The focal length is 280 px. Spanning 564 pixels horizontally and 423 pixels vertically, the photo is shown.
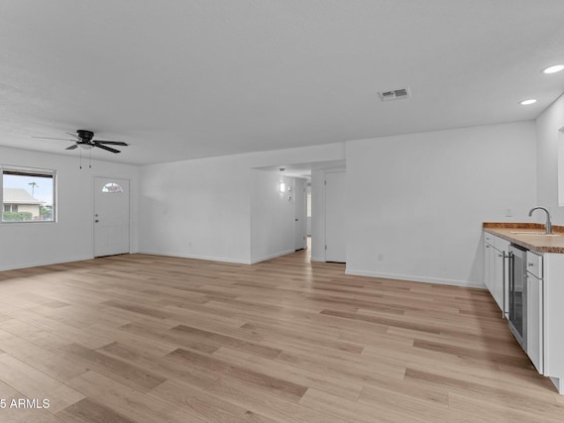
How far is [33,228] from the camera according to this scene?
644cm

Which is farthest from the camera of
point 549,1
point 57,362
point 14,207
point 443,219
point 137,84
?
point 14,207

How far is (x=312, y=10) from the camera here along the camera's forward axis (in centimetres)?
183

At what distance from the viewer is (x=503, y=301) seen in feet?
9.53

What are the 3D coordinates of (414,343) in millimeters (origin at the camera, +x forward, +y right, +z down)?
(2525, 1226, 1212)

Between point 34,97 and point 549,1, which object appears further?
point 34,97

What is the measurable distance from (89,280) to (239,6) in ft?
17.0

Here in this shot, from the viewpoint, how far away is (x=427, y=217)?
4.60m

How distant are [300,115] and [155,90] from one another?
1.81 meters

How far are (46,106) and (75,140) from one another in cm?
178

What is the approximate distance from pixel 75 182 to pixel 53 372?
6234 mm

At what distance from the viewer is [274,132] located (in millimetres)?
4759

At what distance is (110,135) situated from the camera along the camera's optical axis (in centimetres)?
504

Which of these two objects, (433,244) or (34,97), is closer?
(34,97)

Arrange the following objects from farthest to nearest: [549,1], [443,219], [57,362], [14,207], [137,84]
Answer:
[14,207] → [443,219] → [137,84] → [57,362] → [549,1]

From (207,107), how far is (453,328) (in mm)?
3815

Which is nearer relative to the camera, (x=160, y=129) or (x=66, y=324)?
(x=66, y=324)

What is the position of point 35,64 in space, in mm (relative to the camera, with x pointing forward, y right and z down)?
(2600, -2171, -1295)

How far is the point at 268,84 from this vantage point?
2945 millimetres

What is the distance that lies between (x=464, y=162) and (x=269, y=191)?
4321 millimetres

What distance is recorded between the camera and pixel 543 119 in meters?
3.60

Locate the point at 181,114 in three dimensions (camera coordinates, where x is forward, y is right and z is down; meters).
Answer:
(3.93, -1.36, -1.33)

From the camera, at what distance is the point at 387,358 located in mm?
2286
